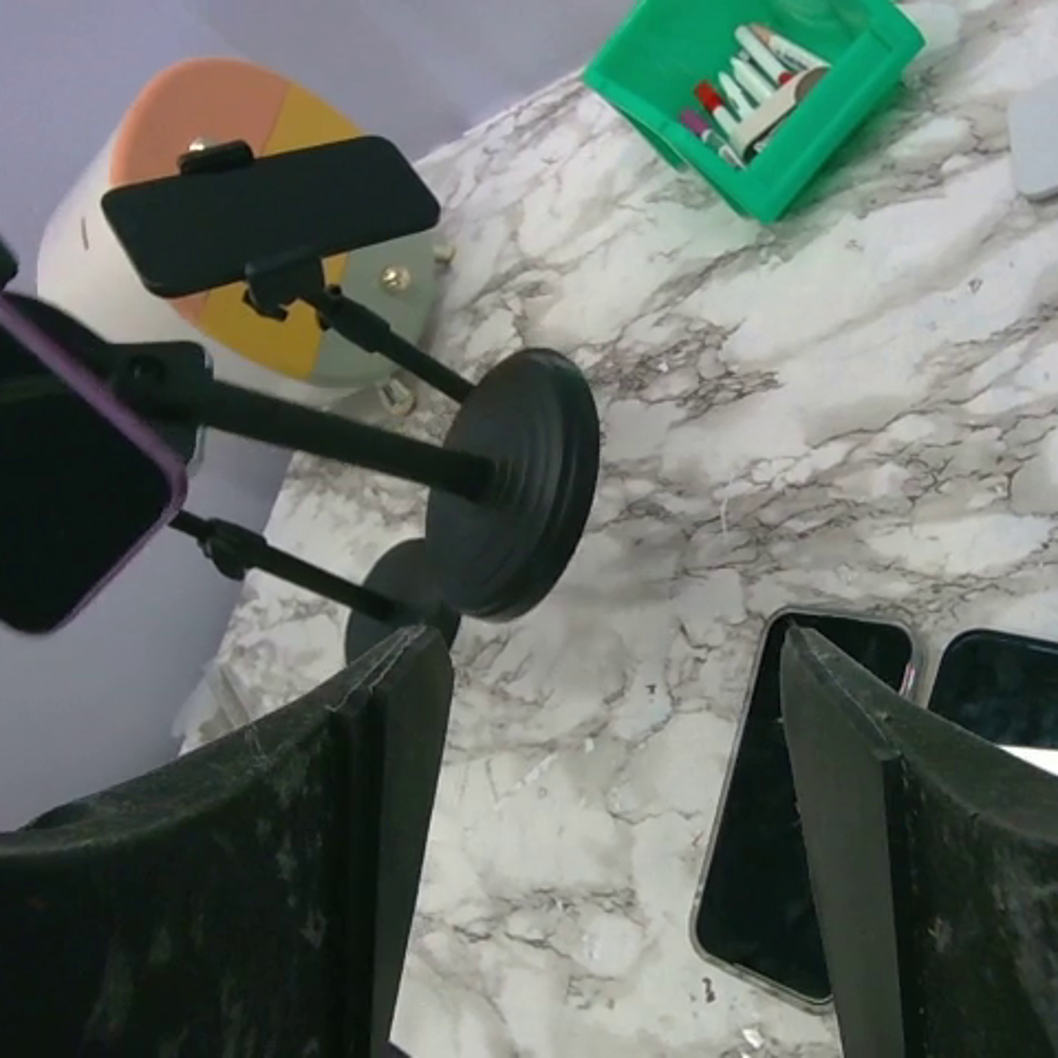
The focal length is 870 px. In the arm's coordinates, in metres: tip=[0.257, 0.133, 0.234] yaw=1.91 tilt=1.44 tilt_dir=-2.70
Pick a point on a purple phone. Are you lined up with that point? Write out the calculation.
Purple phone: pixel (56, 483)
Where the gripper would land if it went straight down: (1034, 842)
Gap right in the image ≈ -0.147 m
Gap up in the image ≈ 0.070 m
Image right, in the arm's axes = (cos(yaw), sin(yaw)) = (cos(1.91), sin(1.91)) = (-0.333, 0.943)
Image up, in the arm's axes = (-sin(yaw), cos(yaw)) = (-0.943, -0.333)
Move = gap right · image right + gap up · image up = -0.147 · (-0.333, 0.943) + 0.070 · (-0.943, -0.333) = (-0.017, -0.162) m
Goal = tip + move = (0.257, 0.133) + (-0.017, -0.162) = (0.240, -0.029) m
Length of the move = √((-0.017)² + (-0.162)²) = 0.163 m
Lined up (within 0.02 m)? 0.163 ≥ 0.02, so no
